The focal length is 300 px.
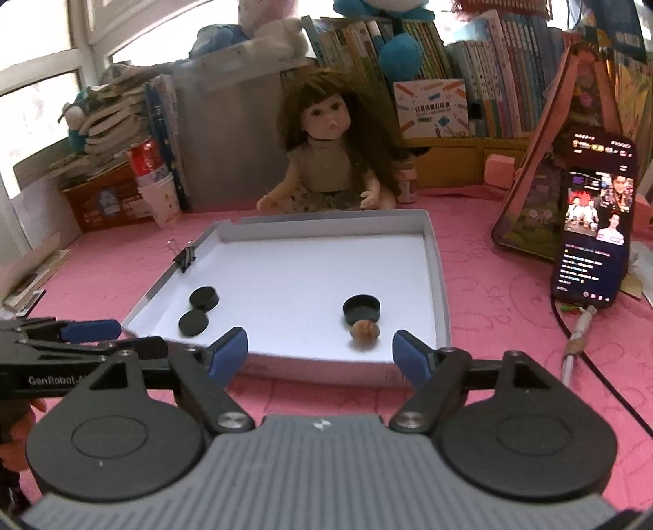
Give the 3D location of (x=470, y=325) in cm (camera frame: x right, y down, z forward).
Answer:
(12.9, 5.8, 24.2)

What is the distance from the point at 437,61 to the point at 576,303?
43.5 centimetres

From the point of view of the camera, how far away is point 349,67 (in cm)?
45.5

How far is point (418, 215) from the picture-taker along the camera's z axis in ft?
1.192

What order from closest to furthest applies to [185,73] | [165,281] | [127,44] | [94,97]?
1. [165,281]
2. [185,73]
3. [94,97]
4. [127,44]

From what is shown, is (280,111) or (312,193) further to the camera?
(312,193)

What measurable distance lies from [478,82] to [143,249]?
643 millimetres

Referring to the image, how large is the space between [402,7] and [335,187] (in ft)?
1.216

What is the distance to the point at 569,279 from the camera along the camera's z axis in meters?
0.225

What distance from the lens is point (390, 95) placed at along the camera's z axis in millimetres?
431

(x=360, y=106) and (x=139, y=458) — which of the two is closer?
(x=139, y=458)

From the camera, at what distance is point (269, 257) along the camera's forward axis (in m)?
0.385

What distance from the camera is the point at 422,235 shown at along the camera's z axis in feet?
1.206

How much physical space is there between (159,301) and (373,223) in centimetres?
27.8

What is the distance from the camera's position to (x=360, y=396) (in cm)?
20.7

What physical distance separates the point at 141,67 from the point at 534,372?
0.692 metres

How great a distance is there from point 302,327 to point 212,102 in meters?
0.459

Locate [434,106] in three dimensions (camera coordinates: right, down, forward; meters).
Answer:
(0.176, -0.244, 0.416)

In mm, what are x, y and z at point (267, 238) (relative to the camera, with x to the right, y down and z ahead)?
(-80, -31, 424)

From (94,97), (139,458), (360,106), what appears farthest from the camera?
(94,97)

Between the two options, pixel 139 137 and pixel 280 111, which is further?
pixel 139 137

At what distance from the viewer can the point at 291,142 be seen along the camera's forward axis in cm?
43.2

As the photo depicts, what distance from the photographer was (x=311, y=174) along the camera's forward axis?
0.445m
